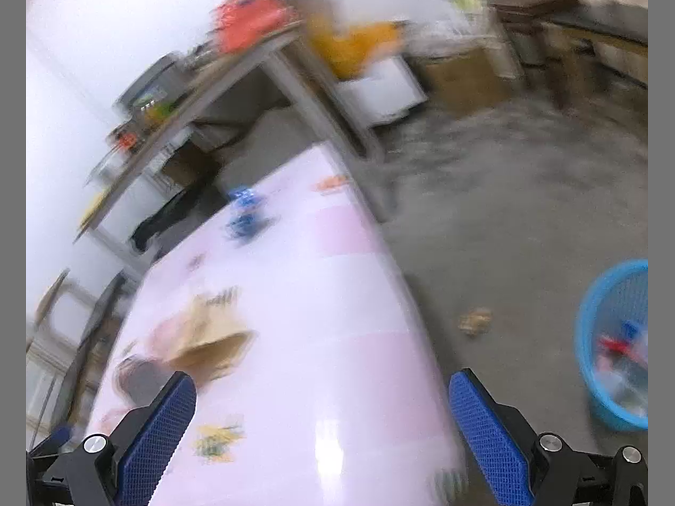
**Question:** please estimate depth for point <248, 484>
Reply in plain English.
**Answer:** I'd say 18.3cm.

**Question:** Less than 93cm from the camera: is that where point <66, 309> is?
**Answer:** No.

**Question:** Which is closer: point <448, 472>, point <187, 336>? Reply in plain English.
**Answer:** Closer: point <448, 472>

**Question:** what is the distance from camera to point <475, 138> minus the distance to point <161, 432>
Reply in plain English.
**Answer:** It's 107.6cm deeper.

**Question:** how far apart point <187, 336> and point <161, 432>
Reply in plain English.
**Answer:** Best guess: 25.3cm.

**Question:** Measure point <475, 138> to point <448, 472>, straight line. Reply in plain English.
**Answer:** About 123.8cm apart.

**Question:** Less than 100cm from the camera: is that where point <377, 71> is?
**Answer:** No.

